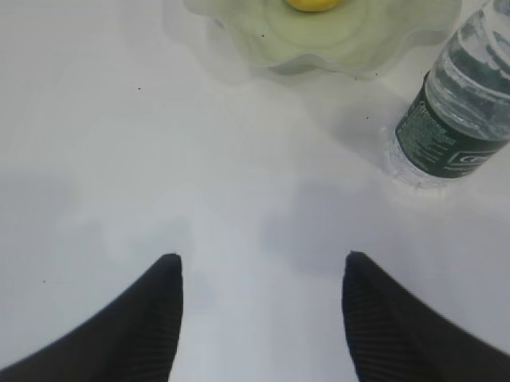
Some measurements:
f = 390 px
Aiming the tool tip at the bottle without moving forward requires 10.5cm to the right and 2.2cm up.
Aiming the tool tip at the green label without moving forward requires 10.9cm to the right and 0.3cm up.
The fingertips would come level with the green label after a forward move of 12.3cm.
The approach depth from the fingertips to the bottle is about 10.9cm.
